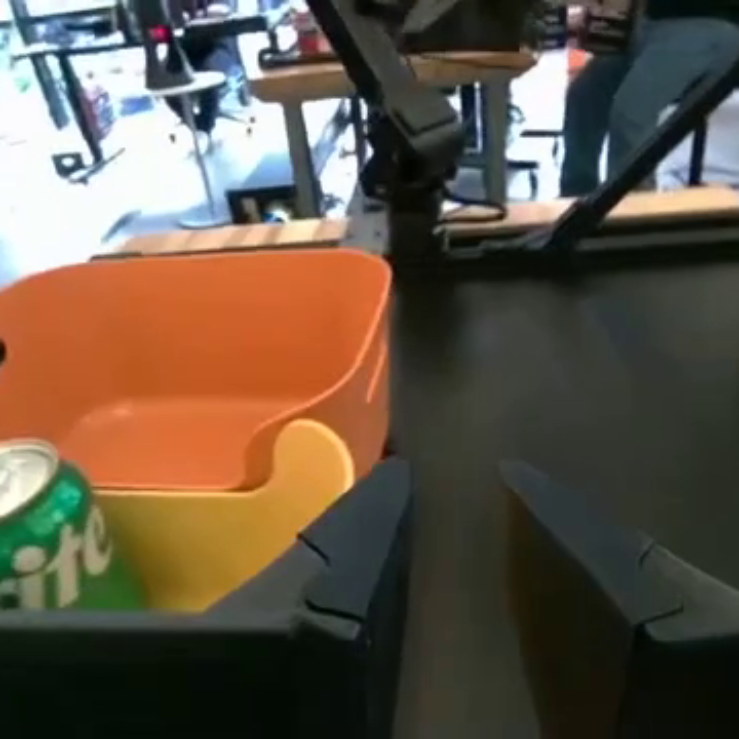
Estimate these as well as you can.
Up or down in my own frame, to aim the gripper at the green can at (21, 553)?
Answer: In the gripper's frame, the vertical direction toward the green can at (21, 553) is down.
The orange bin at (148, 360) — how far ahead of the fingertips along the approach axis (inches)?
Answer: 15.2 inches or so.
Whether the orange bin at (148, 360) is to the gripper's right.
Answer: No
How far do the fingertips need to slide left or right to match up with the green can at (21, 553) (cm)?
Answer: 15.7 centimetres to the left, roughly.
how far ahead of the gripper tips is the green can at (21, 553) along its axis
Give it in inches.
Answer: About 4.8 inches along the axis.
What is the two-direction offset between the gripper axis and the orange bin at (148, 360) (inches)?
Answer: Move the gripper 7.9 inches to the left and 4.3 inches down.
